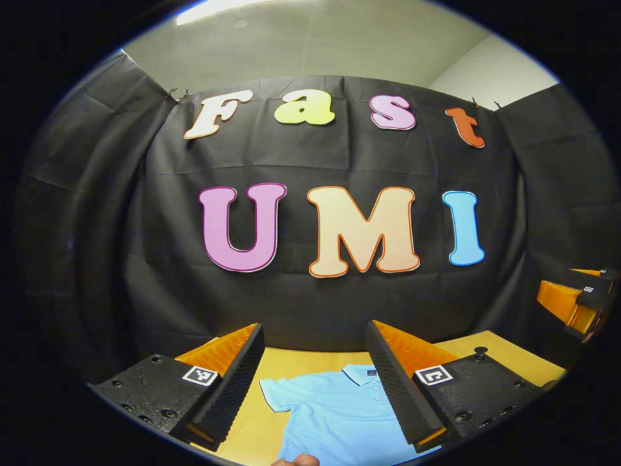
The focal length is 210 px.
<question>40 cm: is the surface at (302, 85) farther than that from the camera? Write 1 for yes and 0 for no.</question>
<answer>1</answer>
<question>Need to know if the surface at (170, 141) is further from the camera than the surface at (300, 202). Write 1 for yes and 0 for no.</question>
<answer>1</answer>
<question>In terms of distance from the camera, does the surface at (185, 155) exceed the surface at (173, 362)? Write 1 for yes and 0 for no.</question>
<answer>1</answer>
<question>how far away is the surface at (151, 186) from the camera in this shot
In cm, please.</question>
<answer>69.5 cm.</answer>
